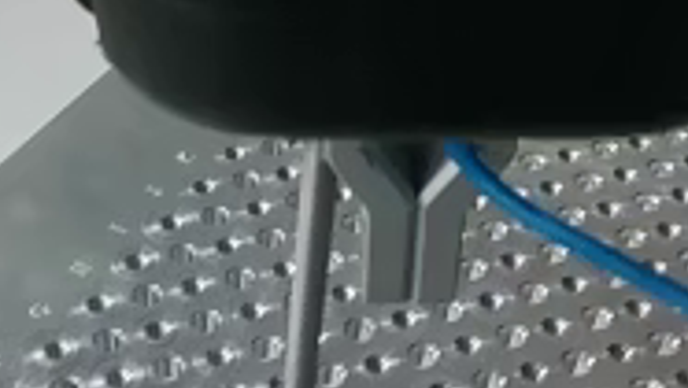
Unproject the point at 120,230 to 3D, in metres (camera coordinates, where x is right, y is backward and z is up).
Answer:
(-0.070, -0.350, -0.012)

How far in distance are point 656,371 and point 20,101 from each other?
4.168ft

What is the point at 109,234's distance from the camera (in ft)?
1.14

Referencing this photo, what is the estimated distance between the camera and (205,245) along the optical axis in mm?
349

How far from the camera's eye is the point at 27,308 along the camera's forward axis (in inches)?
12.73

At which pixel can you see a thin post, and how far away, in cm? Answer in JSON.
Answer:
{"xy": [305, 308], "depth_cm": 26.5}

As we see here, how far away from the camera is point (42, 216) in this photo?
0.35 meters

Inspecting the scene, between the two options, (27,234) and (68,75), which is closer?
(27,234)

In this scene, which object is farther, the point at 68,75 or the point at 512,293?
the point at 68,75

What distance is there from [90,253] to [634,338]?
0.545 feet

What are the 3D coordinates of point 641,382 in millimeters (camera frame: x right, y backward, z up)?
(86, -326, -55)

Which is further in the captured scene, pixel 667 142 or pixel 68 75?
pixel 68 75

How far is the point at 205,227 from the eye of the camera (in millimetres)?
354

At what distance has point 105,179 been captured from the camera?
36.7 cm

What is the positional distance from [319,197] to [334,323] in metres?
0.10

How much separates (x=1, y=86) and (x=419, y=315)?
1.27 meters

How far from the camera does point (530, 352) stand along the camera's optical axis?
1.080 ft

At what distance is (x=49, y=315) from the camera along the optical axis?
1.056 feet
